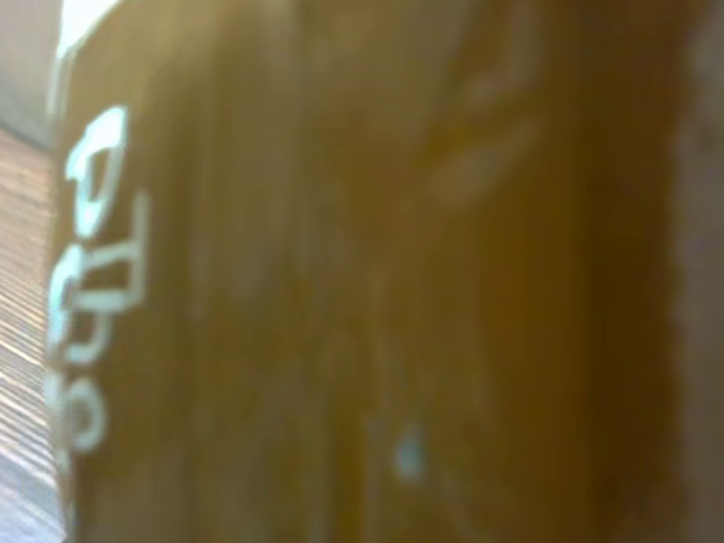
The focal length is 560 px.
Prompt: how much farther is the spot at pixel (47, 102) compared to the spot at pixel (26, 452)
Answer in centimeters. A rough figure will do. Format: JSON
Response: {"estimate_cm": 9}

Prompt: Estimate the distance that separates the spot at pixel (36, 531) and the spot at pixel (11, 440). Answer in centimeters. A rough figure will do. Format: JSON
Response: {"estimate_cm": 4}

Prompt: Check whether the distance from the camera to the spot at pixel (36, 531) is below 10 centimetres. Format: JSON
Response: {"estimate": false}

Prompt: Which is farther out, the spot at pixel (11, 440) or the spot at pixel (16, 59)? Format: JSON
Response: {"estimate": "spot at pixel (16, 59)"}

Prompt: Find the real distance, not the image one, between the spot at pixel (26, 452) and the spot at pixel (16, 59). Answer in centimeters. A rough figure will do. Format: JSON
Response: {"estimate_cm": 24}

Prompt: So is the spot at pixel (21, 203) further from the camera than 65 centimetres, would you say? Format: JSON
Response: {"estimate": false}

